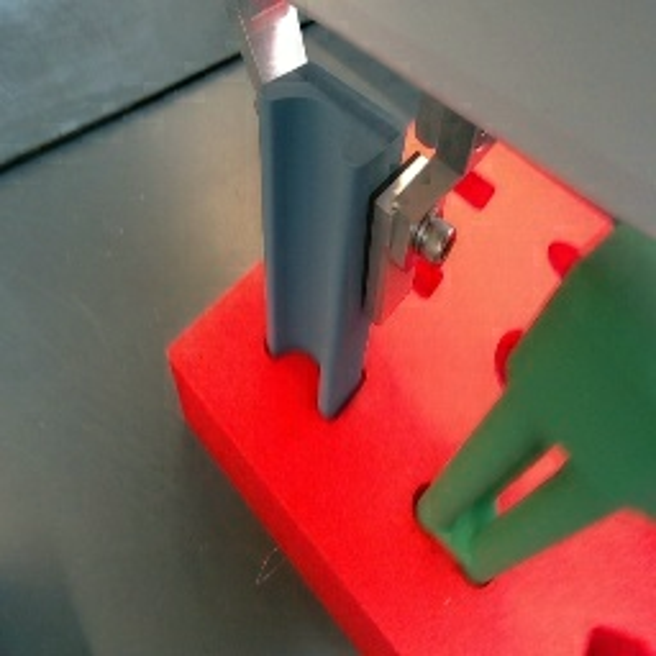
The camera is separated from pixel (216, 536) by 18.5 centimeters.
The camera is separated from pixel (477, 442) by 10.8 centimeters.
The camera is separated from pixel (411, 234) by 10.4 centimeters.
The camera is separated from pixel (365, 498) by 15.1 centimeters.
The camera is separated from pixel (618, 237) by 7.3 centimeters.
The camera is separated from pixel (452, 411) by 17.1 centimeters.
